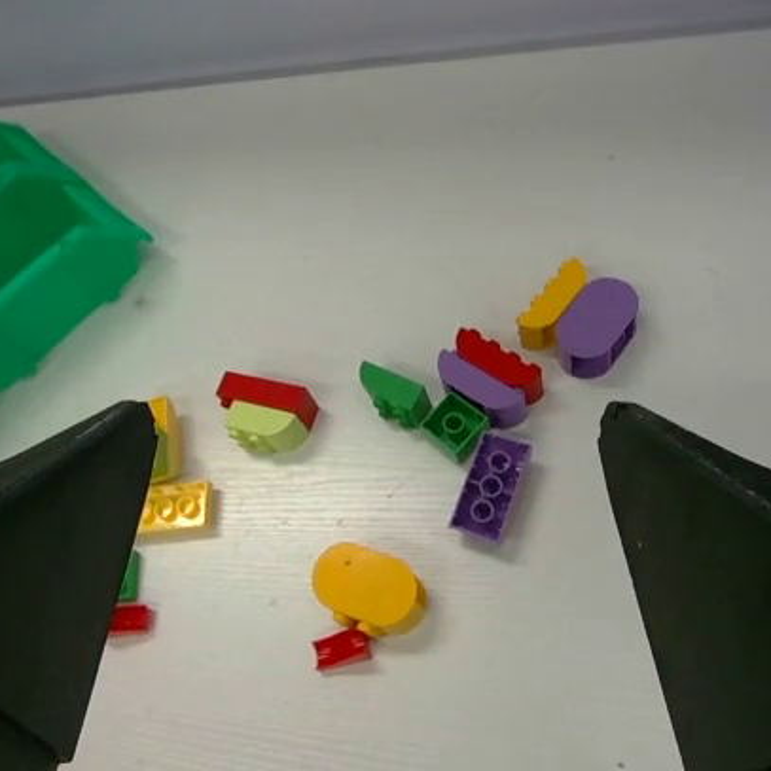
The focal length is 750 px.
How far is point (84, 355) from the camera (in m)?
0.600
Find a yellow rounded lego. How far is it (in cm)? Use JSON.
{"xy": [372, 591], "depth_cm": 41.9}
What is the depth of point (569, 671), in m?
0.402
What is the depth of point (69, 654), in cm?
11.1
